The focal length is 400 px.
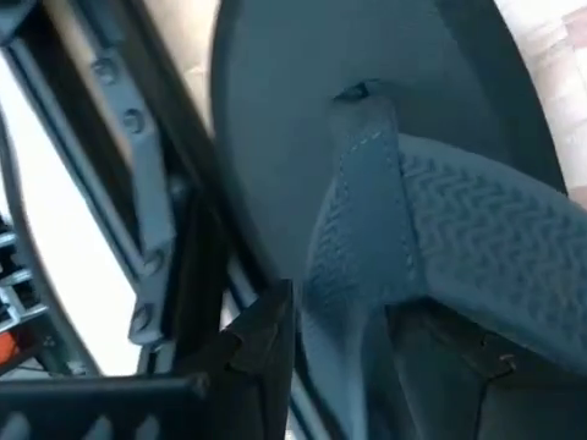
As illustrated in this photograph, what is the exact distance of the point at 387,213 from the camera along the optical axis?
0.088 metres

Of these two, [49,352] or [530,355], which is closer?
[530,355]

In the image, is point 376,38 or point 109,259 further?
point 109,259

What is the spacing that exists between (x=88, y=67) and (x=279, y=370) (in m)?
0.157

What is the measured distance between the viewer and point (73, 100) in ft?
0.563

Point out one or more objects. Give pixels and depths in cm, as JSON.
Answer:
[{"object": "textured strap", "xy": [484, 245], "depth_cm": 8.4}, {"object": "black thong flip-flop", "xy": [400, 146], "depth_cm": 8.9}]

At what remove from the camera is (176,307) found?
0.129 meters

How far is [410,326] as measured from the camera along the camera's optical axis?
8.5 cm

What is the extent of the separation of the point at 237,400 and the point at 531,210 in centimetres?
7.4

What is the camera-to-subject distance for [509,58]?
0.330 ft

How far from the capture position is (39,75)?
0.168 m

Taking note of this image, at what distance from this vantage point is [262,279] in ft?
0.530

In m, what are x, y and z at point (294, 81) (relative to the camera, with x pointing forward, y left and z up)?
(0.126, 0.000, 0.044)

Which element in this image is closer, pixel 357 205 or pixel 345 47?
pixel 357 205

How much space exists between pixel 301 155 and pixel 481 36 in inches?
2.47

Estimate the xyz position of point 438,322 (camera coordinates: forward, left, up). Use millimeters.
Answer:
(77, -29, -20)

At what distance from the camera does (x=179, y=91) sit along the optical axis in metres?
0.152
